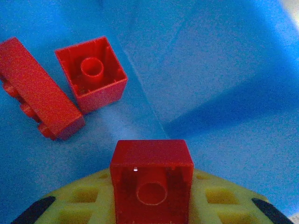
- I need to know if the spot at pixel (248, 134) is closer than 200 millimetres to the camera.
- yes
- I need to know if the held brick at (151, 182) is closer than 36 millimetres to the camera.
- no
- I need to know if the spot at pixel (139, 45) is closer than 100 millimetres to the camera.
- no
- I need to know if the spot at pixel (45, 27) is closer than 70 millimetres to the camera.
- no
